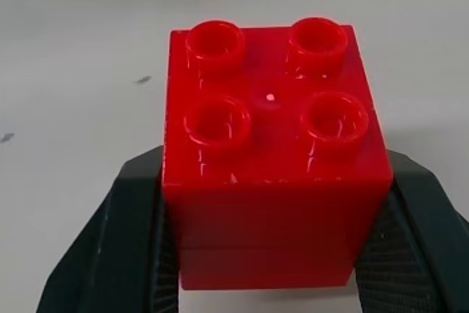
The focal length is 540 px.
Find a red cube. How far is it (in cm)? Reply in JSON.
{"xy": [277, 175], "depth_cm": 7.1}
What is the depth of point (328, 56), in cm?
7.8
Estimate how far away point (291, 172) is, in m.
0.072
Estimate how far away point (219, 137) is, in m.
0.075
